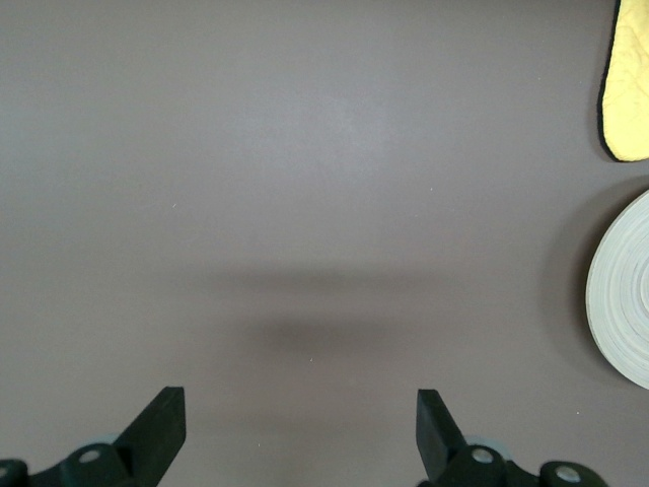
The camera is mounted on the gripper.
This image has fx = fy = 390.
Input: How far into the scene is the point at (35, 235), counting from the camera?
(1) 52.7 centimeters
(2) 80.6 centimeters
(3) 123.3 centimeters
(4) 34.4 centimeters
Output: 1
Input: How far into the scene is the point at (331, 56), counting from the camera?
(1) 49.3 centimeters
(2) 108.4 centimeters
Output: 1
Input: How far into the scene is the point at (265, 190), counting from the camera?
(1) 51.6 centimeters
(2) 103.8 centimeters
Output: 1
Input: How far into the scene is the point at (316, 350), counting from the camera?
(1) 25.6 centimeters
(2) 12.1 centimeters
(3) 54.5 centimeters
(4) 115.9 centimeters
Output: 3
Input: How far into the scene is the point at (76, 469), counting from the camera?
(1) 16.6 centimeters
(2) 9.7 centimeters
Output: 2
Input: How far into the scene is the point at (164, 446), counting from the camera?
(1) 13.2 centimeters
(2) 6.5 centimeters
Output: 1
